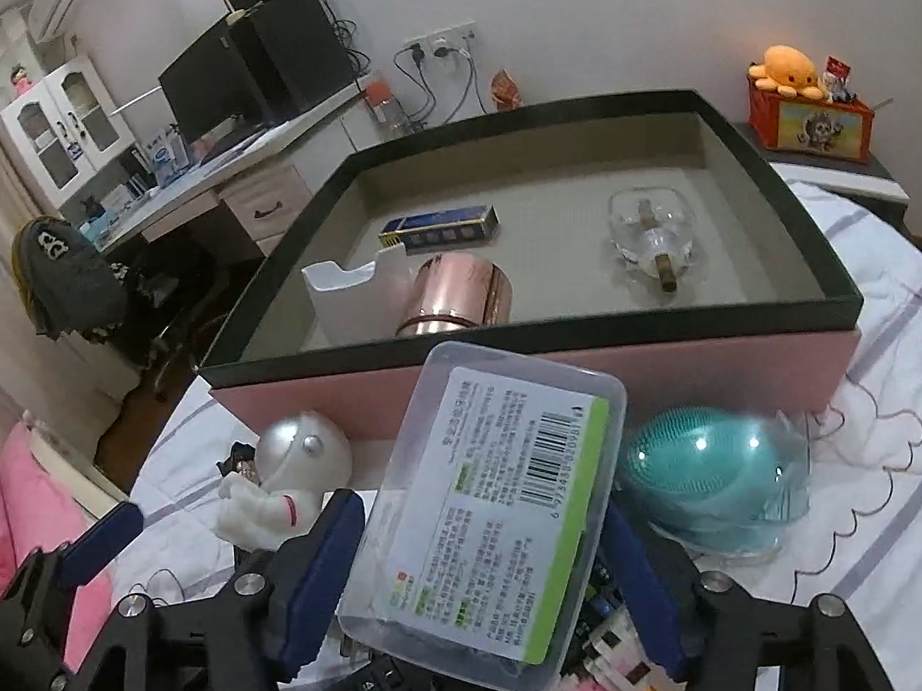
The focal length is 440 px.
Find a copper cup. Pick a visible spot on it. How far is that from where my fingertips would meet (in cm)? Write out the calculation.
Where the fingertips would meet: pixel (482, 508), depth ≈ 12.9 cm
Copper cup: pixel (457, 291), depth ≈ 17.7 cm
Ahead = object depth − fingertip depth = 17.7 − 12.9 = 4.8 cm
Right of the fingertips ≈ -1.0 cm
Down from the fingertips ≈ -7.6 cm
Total distance = √(ahead² + right² + down²) = √(4.8² + (-1.0)² + (-7.6)²) = 9.0 cm
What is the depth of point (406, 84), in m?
1.118
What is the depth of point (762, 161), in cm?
15.4
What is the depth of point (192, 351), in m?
1.633
